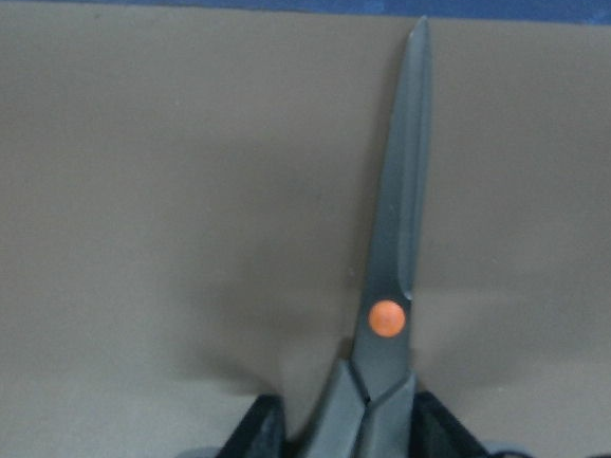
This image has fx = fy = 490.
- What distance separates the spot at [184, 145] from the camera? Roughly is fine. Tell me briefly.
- 14 centimetres from the camera.
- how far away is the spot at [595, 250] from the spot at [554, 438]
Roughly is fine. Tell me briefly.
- About 6 centimetres apart.
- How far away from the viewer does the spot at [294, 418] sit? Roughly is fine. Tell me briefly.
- Its depth is about 15 centimetres.
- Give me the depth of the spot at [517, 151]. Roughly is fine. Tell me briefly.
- Close to 14 centimetres.
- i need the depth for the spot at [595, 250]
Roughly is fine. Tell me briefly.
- 15 centimetres.
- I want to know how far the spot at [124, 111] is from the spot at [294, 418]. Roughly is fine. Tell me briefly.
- My estimate is 10 centimetres.
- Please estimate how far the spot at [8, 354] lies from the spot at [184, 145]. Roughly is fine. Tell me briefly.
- I'd say 8 centimetres.
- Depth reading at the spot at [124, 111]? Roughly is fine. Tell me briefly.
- About 14 centimetres.
